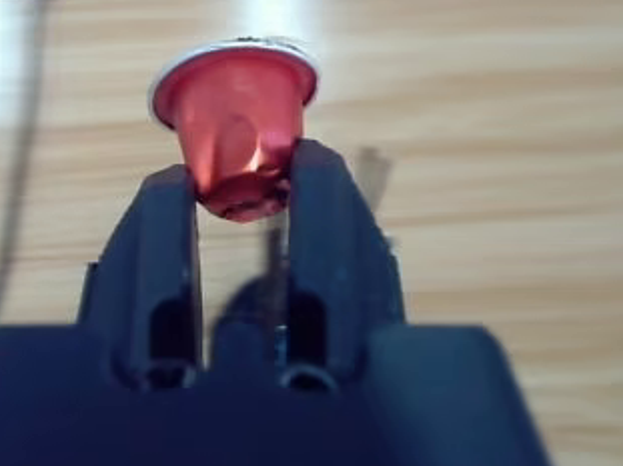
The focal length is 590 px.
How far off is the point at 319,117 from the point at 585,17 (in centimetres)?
27.2

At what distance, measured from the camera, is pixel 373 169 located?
465 millimetres

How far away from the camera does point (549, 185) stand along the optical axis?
0.473 m

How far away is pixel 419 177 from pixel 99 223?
0.244 meters

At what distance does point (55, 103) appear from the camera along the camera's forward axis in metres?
0.466

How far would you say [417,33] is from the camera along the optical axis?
53.4 centimetres

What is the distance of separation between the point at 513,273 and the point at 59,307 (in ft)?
1.033

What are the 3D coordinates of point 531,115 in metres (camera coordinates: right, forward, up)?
(0.178, 0.502, 0.097)

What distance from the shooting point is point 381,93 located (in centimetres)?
50.0

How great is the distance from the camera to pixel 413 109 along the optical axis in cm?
49.5

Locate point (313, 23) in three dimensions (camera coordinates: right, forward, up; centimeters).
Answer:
(0.2, 53.0, 19.0)

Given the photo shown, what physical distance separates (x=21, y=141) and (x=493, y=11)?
0.430m

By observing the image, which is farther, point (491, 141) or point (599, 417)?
point (491, 141)

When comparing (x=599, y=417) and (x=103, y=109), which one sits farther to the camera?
(x=103, y=109)

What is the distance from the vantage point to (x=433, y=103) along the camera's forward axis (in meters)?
0.500

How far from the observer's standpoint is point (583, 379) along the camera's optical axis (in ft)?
1.338
